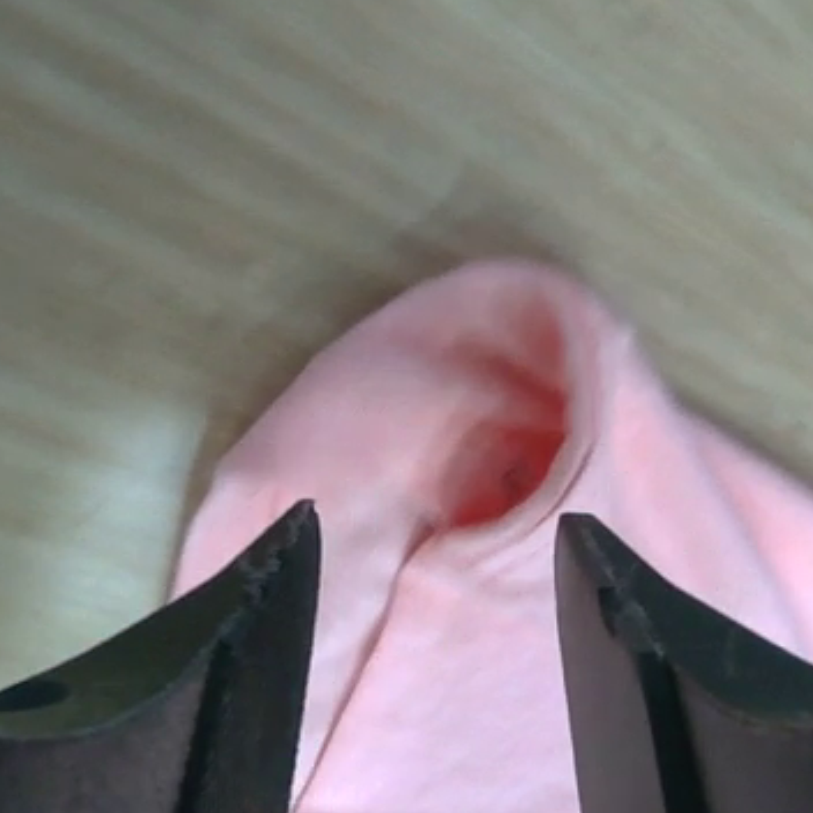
Please report the distance between the lens and the cloth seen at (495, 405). (in cm)
=> 18.5cm.
